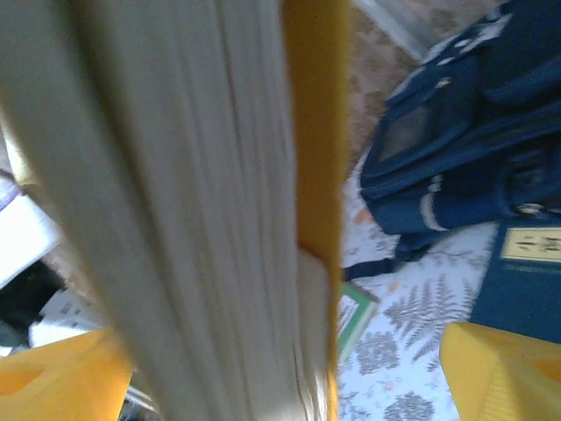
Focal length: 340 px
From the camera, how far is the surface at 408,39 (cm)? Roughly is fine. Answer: 80 cm or so.
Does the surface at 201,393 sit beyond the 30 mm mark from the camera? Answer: Yep
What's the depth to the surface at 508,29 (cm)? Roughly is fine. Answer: Close to 33 cm.
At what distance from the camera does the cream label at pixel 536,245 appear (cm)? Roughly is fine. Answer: The cream label at pixel 536,245 sits about 29 cm away.
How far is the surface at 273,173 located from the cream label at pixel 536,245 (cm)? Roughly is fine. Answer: Best guess: 32 cm.
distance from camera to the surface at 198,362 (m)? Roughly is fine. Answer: Roughly 0.07 m.
